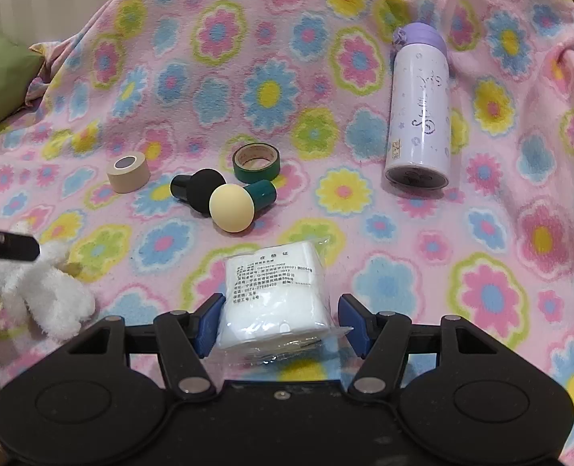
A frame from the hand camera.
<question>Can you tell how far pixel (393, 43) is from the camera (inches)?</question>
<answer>10.7 in.</answer>
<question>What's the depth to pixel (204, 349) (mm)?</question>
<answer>98 mm.</answer>
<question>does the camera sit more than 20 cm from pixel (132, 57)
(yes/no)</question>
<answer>Yes.</answer>
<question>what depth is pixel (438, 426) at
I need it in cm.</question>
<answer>4.2 cm.</answer>
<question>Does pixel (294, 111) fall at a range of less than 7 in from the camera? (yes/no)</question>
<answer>No.</answer>
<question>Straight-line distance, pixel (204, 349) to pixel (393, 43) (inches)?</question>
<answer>13.5 in.</answer>
